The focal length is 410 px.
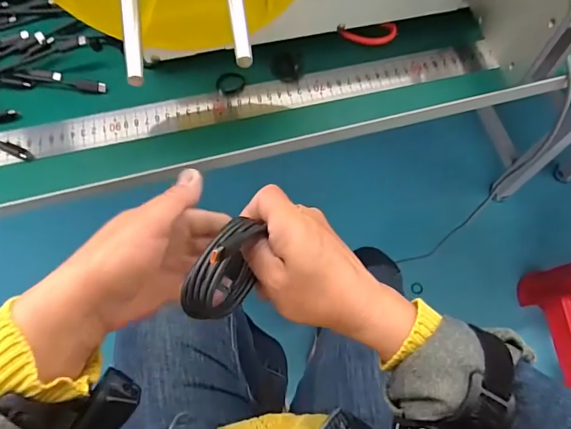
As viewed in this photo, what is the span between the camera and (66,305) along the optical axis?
22.2 centimetres

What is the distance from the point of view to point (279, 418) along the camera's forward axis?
315mm

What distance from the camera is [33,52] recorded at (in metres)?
0.412

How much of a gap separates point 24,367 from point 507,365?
0.275 metres

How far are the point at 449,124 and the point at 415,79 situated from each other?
861 millimetres

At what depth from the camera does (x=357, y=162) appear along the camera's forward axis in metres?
1.278

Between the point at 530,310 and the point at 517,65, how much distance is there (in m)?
0.857

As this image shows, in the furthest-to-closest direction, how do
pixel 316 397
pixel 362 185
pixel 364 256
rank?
pixel 362 185, pixel 364 256, pixel 316 397

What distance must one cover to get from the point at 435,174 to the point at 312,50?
0.920m

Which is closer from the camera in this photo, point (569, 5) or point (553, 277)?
point (569, 5)

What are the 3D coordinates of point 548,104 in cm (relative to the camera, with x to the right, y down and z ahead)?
(60.2, -25.0, 93.6)

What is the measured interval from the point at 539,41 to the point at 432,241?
1018 mm

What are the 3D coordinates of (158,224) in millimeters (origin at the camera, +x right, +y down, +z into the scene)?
(-76, 6, 244)

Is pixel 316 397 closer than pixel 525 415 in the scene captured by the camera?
No

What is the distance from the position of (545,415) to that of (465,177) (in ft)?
3.495

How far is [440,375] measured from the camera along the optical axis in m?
0.236

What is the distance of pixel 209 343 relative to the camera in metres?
0.470

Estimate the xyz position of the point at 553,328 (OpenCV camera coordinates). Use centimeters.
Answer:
(60.7, 25.8, 92.6)

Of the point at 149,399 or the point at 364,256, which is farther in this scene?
the point at 364,256

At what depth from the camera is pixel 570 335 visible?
0.890 m

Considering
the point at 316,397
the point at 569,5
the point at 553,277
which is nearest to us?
the point at 569,5

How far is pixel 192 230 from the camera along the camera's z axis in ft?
0.966

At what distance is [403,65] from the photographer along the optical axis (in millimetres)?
413
